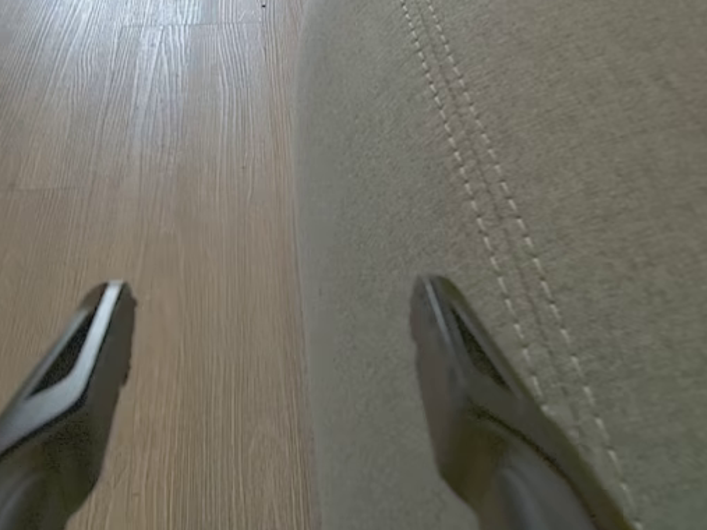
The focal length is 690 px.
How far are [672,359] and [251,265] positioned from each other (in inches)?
18.46

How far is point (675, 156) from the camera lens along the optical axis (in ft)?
0.596

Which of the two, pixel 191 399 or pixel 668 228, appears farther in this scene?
pixel 191 399

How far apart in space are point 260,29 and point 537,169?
718 mm

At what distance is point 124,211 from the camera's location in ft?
2.047

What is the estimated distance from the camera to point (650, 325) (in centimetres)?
15.8

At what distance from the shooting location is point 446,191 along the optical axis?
0.204 meters

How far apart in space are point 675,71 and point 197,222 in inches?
18.96

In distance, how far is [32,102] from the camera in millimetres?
717

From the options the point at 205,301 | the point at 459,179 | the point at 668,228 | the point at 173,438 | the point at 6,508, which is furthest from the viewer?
the point at 205,301

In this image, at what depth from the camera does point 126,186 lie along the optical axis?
0.643 meters

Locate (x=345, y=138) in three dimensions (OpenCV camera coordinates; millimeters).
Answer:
(-3, -47, 259)

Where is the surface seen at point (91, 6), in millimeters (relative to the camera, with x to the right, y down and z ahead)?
(-343, -338, 852)

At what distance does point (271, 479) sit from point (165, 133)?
37.9 cm

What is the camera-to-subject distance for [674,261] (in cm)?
16.5

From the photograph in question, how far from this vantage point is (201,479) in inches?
18.80

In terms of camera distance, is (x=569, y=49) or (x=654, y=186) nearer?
(x=654, y=186)

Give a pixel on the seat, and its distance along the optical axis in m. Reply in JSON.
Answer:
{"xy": [699, 176], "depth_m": 0.177}
